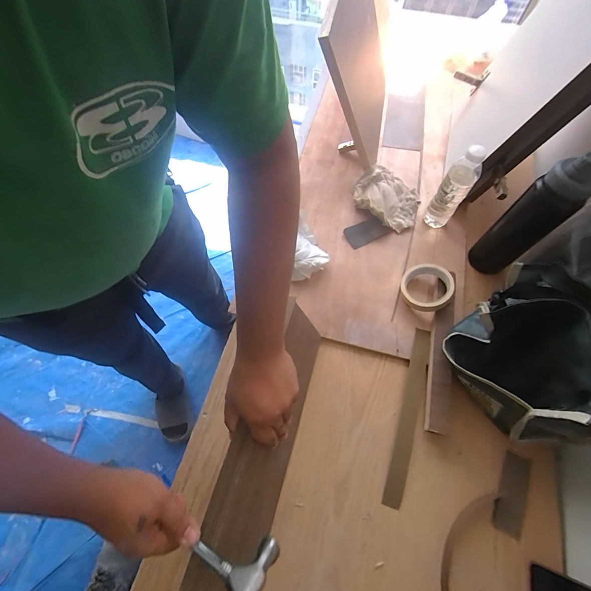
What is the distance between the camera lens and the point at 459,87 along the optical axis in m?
0.840

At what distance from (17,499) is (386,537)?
0.471m

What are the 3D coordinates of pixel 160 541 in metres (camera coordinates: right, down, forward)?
(-0.146, 0.265, 0.321)

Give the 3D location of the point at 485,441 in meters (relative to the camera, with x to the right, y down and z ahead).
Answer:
(0.316, 0.243, 0.495)

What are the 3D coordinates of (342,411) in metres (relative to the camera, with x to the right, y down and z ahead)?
(0.084, 0.208, 0.532)

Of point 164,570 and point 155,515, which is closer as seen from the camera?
point 155,515

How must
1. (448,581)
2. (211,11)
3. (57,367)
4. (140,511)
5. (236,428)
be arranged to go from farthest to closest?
1. (57,367)
2. (448,581)
3. (236,428)
4. (140,511)
5. (211,11)

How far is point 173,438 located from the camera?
103.4 centimetres

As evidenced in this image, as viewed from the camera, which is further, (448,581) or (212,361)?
(212,361)

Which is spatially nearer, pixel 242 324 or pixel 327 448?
pixel 242 324

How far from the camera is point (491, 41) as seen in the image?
2.887 feet

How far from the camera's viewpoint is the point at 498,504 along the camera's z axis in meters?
0.459

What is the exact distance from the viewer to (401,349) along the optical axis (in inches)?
22.25

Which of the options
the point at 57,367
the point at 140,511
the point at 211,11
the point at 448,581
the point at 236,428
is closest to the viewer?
the point at 211,11

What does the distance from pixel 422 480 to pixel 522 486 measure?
0.143 meters

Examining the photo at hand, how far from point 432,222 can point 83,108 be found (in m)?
0.666

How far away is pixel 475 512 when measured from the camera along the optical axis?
0.463m

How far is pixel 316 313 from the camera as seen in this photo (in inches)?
23.22

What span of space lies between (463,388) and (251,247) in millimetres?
444

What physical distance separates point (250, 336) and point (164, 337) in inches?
37.84

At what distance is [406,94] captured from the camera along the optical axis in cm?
93.4

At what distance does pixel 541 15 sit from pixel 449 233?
548 mm

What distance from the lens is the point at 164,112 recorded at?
0.247 m
